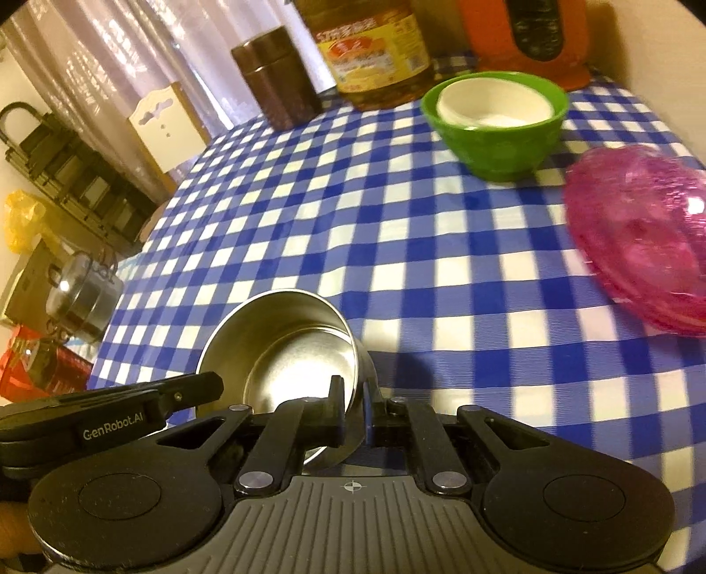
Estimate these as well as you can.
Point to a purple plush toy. I can't see the purple plush toy here.
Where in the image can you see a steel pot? [83, 296]
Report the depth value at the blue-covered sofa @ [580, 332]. No blue-covered sofa in view, so I can't say.
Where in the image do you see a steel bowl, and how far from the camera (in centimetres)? [283, 345], 21.1cm
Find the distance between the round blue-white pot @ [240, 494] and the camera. I don't see a round blue-white pot.
